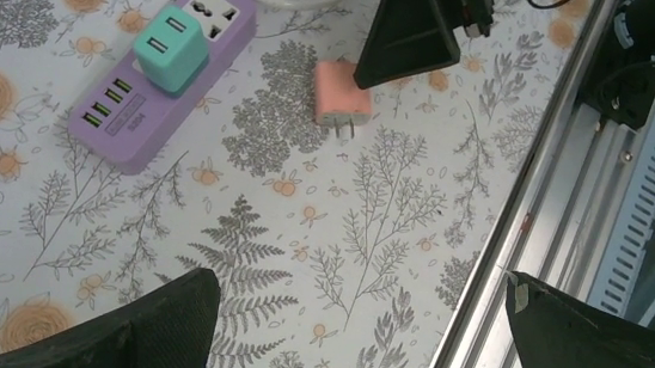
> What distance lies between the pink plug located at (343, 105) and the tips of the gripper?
23.2 cm
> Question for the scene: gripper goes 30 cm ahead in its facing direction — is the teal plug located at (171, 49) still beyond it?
no
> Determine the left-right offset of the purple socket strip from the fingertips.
left by 14.9 cm
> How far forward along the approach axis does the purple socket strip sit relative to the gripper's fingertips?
17.5 cm
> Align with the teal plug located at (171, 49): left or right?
left
